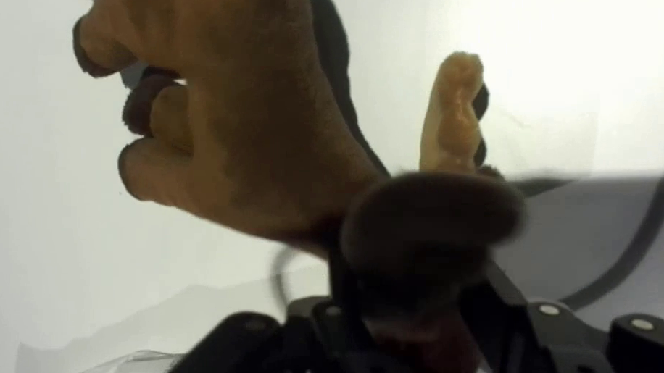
how far is the surface at (383, 68) from the surface at (439, 223) in real life
a: 54mm
b: 107mm
c: 418mm
d: 211mm
=> b
Depth to the surface at (383, 68), please.
a: 1068mm
b: 228mm
c: 381mm
d: 638mm
=> b
In this image, is the surface at (596, 99) over 350mm away from the camera?
a: Yes
b: No
=> b
How far from the camera would you say the surface at (449, 10) is?
a: 316mm
b: 461mm
c: 148mm
d: 217mm
=> d
